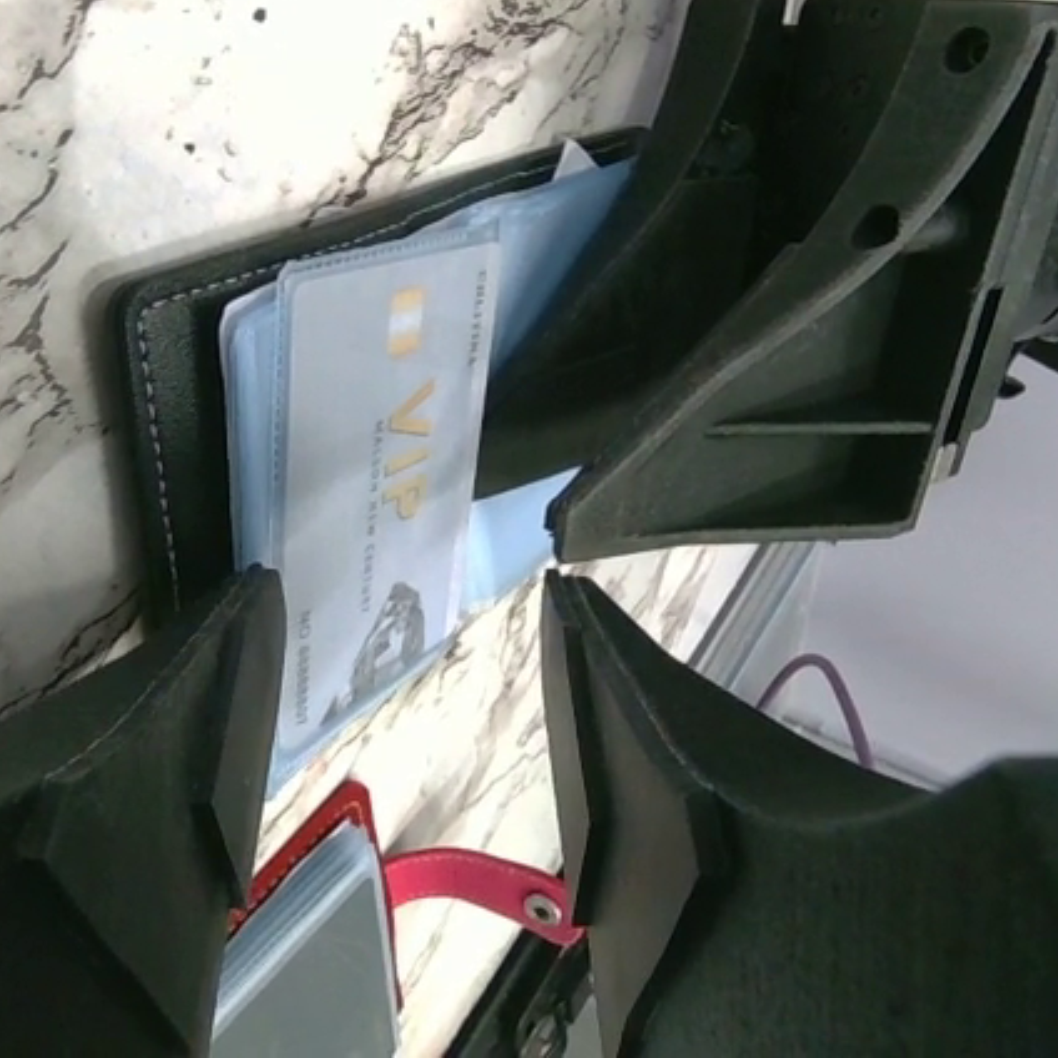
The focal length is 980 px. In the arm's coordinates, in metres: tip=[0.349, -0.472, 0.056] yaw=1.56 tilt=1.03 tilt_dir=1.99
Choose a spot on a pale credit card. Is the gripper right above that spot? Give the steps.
Pale credit card: pixel (388, 328)
Spot straight below the gripper: (295, 548)
Offset right in the picture: about 0.024 m
Offset up in the picture: about 0.031 m
Picture right, in the arm's axes = (cos(yaw), sin(yaw)) = (cos(1.56), sin(1.56)) = (0.011, 1.000)
Picture up, in the arm's axes = (-sin(yaw), cos(yaw)) = (-1.000, 0.011)
Move = offset right * picture right + offset up * picture up = 0.024 * (0.011, 1.000) + 0.031 * (-1.000, 0.011) = (-0.031, 0.024) m
Target = tip + move = (0.349, -0.472) + (-0.031, 0.024) = (0.318, -0.448) m
Length of the move = sqrt((-0.031)^2 + 0.024^2) = 0.039 m
Lined up (within 0.02 m)? 0.039 >= 0.02, so no
